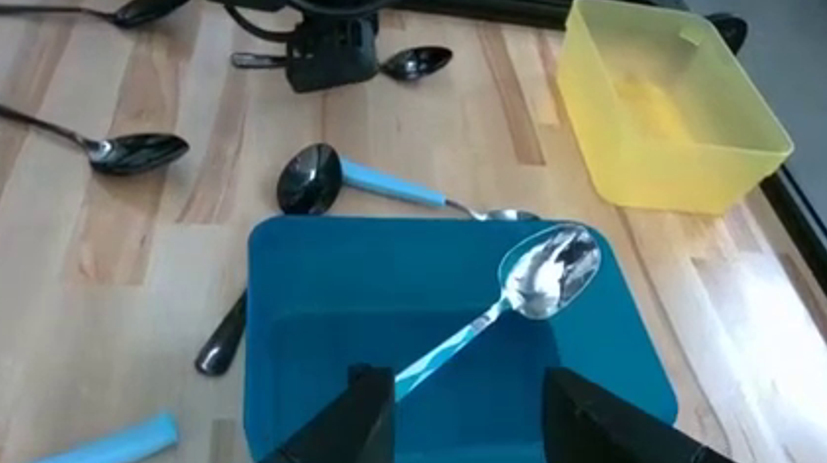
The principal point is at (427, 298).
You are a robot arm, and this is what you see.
Report the 3D vector pointing from the gripper's fingertips to the light blue handle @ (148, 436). Axes: x right, y down, z forward. Units: centimeters. -> (-13.3, 4.5, 17.6)
